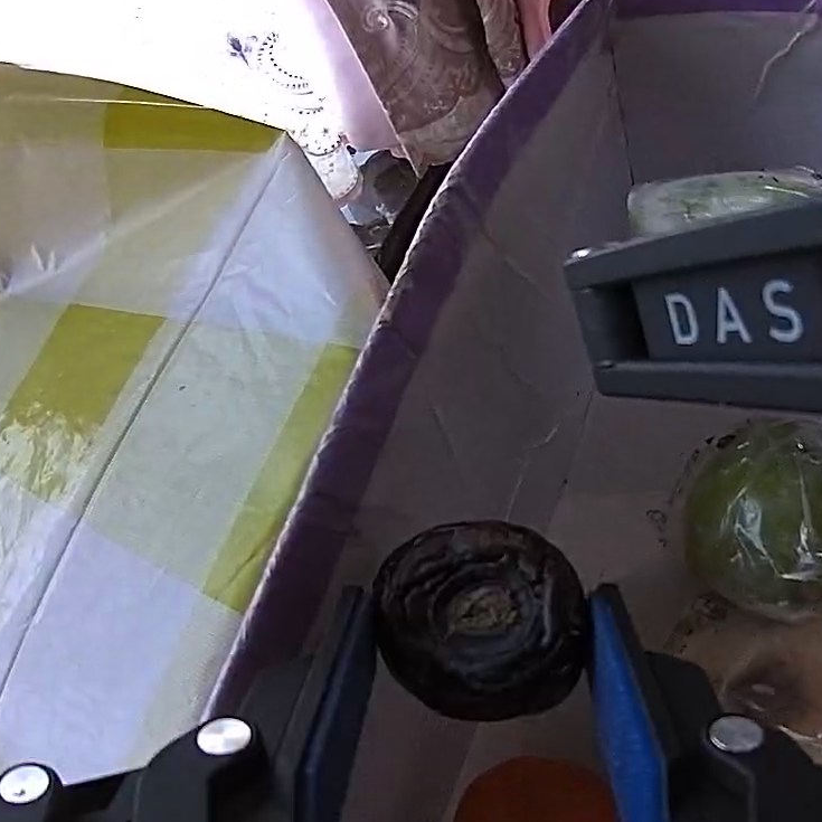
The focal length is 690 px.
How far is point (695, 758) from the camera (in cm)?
7.4
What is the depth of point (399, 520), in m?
0.140
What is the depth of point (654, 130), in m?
0.225
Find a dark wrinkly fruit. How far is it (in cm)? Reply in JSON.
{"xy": [481, 622], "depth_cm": 11.4}
